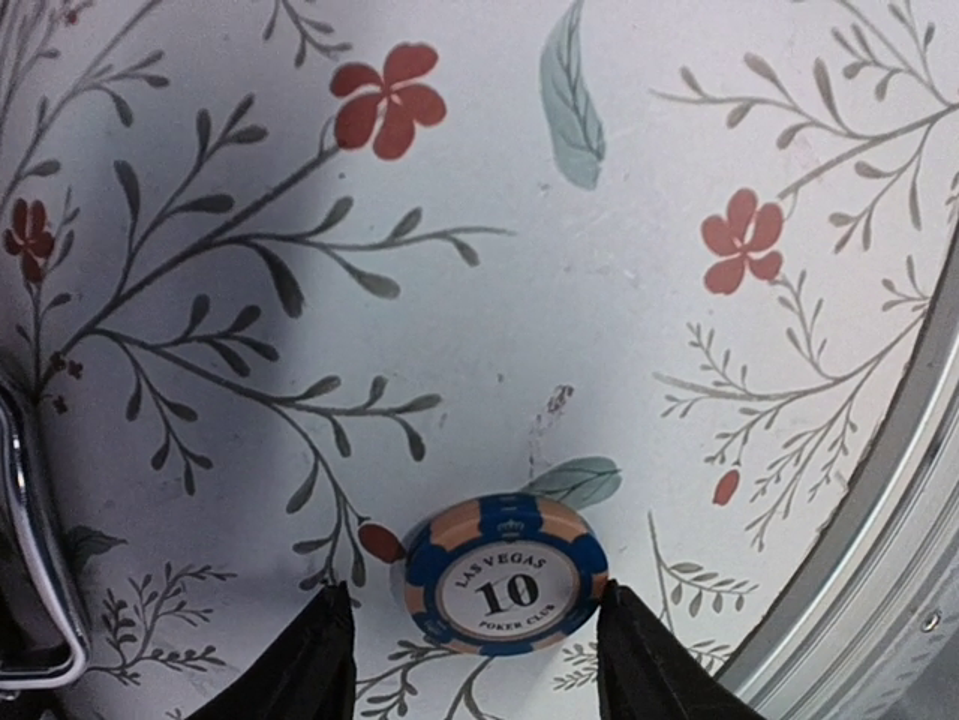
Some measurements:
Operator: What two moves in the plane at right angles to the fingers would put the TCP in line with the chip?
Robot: right 0.006 metres, then up 0.012 metres
